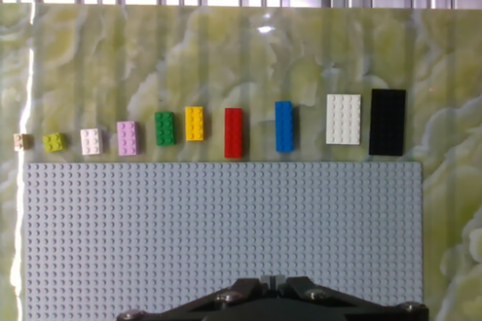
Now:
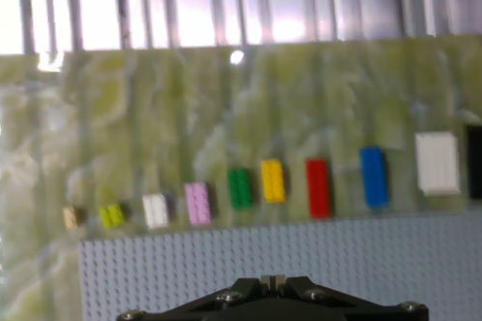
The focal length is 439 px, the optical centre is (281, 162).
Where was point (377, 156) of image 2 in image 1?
[290, 109]
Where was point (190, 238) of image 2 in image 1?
[119, 168]
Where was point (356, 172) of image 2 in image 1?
[271, 123]
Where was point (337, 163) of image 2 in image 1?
[254, 114]
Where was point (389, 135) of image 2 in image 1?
[303, 92]
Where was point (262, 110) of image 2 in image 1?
[192, 62]
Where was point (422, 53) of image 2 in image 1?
[337, 22]
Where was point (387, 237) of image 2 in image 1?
[293, 182]
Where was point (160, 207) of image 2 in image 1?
[95, 140]
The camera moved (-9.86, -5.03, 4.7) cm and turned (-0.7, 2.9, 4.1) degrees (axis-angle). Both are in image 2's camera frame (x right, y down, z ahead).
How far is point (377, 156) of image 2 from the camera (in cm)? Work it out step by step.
In image 1: (290, 109)
Lens distortion: small
Without the rotation = (290, 109) rotated by (0.7, -2.9, -4.1) degrees = (264, 104)
Parallax in x = 264 - 377 = -113 px
Pixels from centre = 264 - 281 = -17 px
Depth = (focal length * move right - pixels from centre * move ahead) / parallax = (439 * (-9.86) - (-17) * 4.7) / (-113) = (-4328.54 - (-79.9)) / (-113) = -4248.64 / (-113) = 37.6 cm
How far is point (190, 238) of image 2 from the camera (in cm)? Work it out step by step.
In image 1: (119, 168)
Lens distortion: small
Without the rotation = (119, 168) rotated by (0.7, -2.9, -4.1) degrees = (94, 175)
Parallax in x = 94 - 190 = -96 px
Pixels from centre = 94 - 281 = -187 px
Depth = (focal length * move right - pixels from centre * move ahead) / parallax = (439 * (-9.86) - (-187) * 4.7) / (-96) = (-4328.54 - (-878.9)) / (-96) = -3449.64 / (-96) = 35.9 cm
